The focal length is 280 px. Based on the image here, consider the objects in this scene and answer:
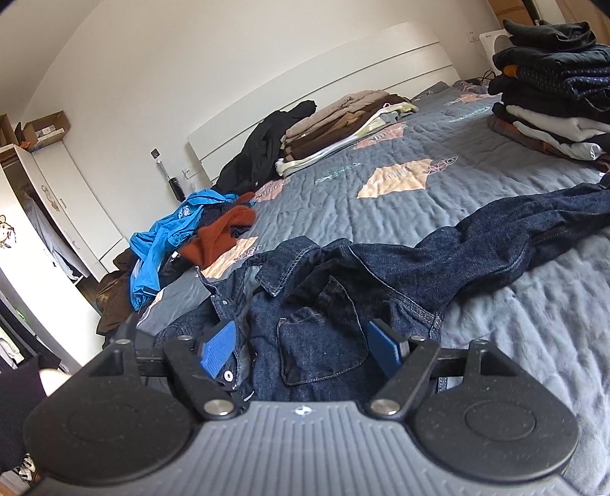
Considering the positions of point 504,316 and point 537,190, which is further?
point 537,190

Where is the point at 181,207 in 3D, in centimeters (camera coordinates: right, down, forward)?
(-49.9, -21.3, 110.8)

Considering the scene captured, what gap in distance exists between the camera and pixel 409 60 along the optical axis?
1236mm

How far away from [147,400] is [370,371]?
0.259 metres

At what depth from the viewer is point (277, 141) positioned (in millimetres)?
1209

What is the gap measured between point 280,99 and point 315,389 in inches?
61.66

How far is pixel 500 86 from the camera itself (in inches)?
20.02

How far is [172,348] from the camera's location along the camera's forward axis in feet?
0.274

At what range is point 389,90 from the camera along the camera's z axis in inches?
52.99

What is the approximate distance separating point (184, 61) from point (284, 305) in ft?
5.878

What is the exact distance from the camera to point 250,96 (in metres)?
1.453

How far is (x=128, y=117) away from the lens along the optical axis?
1609 mm

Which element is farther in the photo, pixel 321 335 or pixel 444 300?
pixel 321 335

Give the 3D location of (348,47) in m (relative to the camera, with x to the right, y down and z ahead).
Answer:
(0.259, -1.167, 1.249)

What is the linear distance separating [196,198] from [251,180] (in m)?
0.274

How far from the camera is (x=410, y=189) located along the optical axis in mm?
574

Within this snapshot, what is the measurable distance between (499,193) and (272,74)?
1508 millimetres

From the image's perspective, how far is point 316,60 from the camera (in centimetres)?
130.9

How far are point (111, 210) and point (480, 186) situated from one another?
252.8cm

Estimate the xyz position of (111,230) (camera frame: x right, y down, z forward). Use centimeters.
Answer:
(-161.5, -23.9, 203.9)

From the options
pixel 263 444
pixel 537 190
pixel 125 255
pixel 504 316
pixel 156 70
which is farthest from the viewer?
pixel 156 70

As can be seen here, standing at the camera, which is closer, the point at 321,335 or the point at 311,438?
the point at 311,438

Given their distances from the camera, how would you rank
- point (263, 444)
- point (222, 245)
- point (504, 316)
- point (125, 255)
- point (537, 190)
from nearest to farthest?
point (263, 444), point (504, 316), point (537, 190), point (222, 245), point (125, 255)
